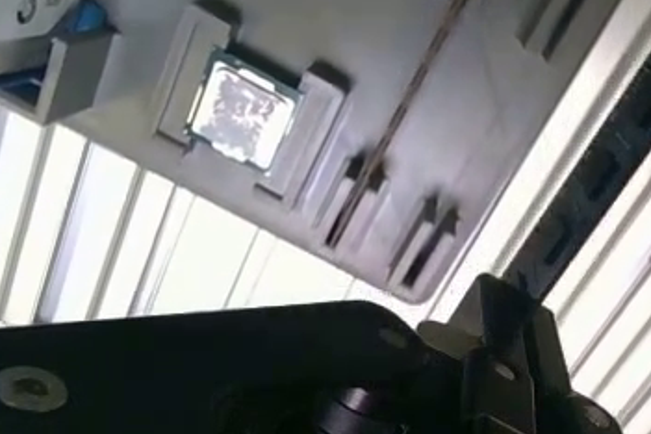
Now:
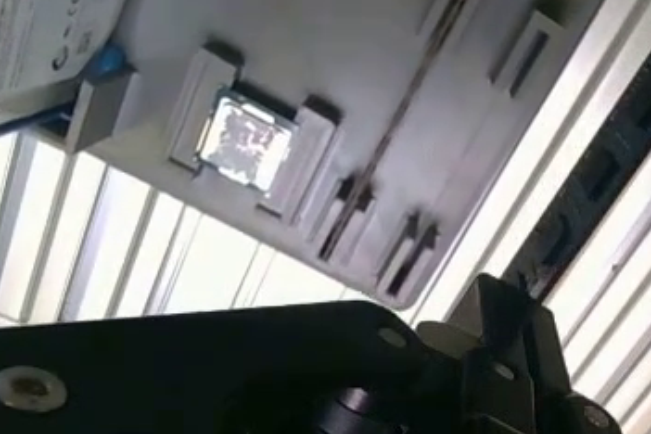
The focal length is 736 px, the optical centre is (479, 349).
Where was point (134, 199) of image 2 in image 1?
[118, 179]
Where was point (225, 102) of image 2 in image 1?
[219, 67]
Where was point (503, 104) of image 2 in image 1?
[535, 69]
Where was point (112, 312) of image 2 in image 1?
[95, 307]
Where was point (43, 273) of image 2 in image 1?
[18, 263]
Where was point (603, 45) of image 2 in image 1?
[647, 4]
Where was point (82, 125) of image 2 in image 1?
[55, 90]
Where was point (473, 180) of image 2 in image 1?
[499, 158]
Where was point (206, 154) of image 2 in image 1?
[198, 127]
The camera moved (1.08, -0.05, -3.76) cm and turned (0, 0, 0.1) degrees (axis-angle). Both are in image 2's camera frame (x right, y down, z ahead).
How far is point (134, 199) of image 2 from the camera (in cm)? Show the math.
Same point in image 1: (118, 179)
Lens distortion: small
Without the rotation = (118, 179) rotated by (0, 0, -0.1) degrees = (118, 180)
Shift in y = 180 - 199 = -19 px
Pixels from centre = 180 - 349 = -169 px
Depth = (focal length * move down - pixels from centre * move ahead) / shift = (736 * (-0.05) - (-169) * (-3.76)) / (-19) = (-36.8 - 635.44) / (-19) = -672.24 / (-19) = 35.4 cm
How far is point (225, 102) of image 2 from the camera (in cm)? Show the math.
Same point in image 1: (219, 67)
Lens distortion: small
Without the rotation = (219, 67) rotated by (0, 0, -0.1) degrees = (219, 67)
Shift in y = 67 - 102 = -35 px
Pixels from centre = 67 - 349 = -282 px
Depth = (focal length * move down - pixels from centre * move ahead) / shift = (736 * (-0.05) - (-282) * (-3.76)) / (-35) = (-36.8 - 1060.32) / (-35) = -1097.12 / (-35) = 31.3 cm
